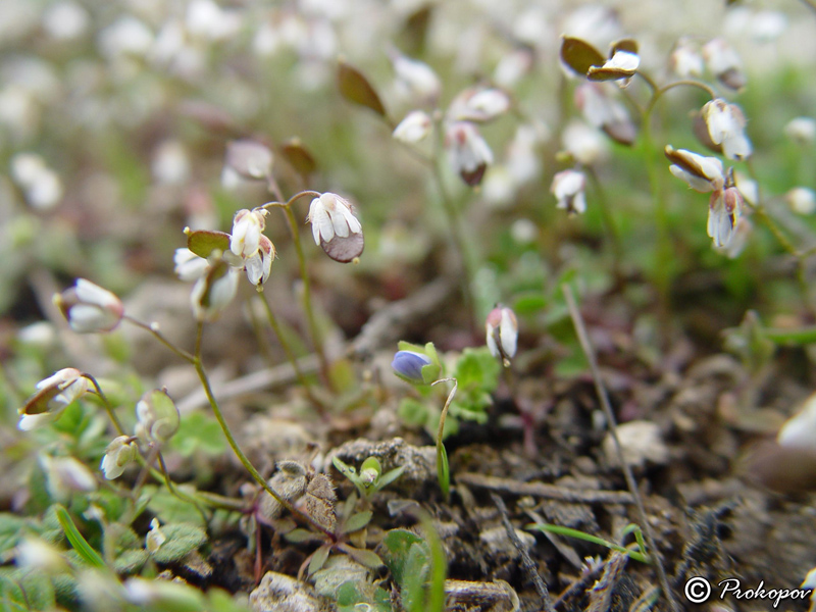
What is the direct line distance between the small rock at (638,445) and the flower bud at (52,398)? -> 4.9cm
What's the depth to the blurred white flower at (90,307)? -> 5.1cm
